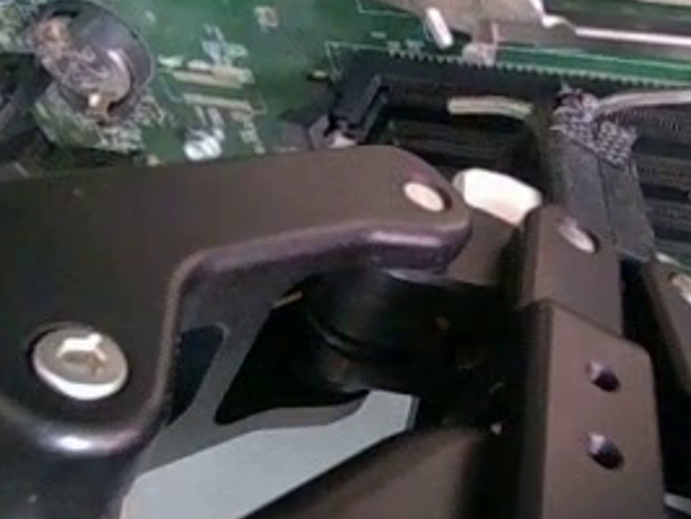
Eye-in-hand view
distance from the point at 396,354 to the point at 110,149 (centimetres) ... 13.5
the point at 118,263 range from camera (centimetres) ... 8.6
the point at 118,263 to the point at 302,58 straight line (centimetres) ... 10.1
